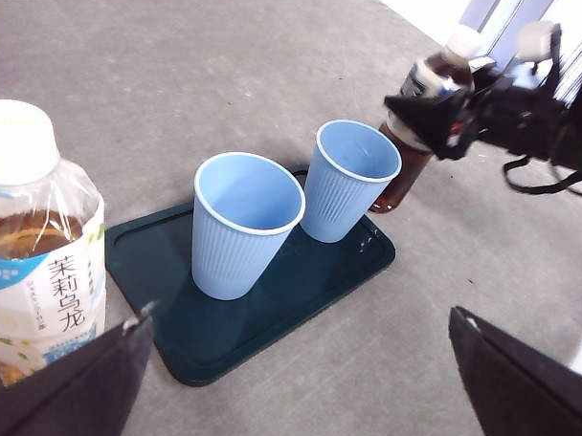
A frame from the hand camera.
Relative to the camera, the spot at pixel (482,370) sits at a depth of 10.0 cm.
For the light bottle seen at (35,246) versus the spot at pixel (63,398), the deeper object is the light bottle seen at (35,246).
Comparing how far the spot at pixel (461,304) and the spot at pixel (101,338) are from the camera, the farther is the spot at pixel (461,304).
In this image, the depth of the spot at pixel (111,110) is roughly 51.0 cm.
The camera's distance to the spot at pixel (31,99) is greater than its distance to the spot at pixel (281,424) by 15.0 cm.
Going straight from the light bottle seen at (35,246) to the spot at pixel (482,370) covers 17.1 cm.
